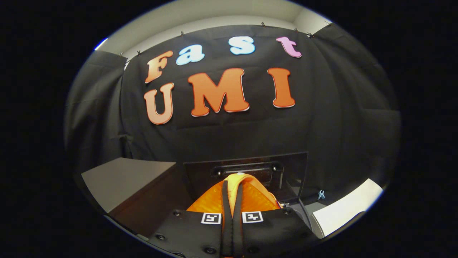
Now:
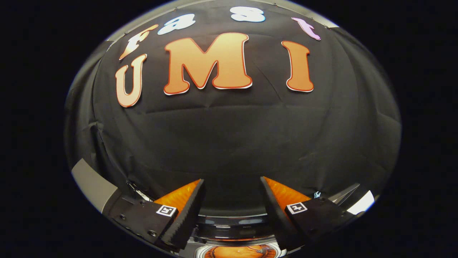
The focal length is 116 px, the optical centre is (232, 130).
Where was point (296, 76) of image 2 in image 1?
[280, 96]
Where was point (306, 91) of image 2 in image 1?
[289, 106]
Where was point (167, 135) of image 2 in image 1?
[193, 144]
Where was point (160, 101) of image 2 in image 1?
[187, 120]
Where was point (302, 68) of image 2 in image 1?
[285, 89]
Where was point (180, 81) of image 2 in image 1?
[202, 107]
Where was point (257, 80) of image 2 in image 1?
[252, 103]
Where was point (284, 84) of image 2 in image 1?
[271, 103]
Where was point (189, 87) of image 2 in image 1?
[209, 111]
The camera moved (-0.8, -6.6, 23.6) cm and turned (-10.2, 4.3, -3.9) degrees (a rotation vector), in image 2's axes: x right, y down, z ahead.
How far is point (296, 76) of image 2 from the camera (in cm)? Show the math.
In image 1: (280, 96)
Lens distortion: too large to triangulate
Depth by eye ~ 40.9 cm
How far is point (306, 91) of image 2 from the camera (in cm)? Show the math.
In image 1: (289, 106)
Lens distortion: too large to triangulate
Depth by eye ~ 43.2 cm
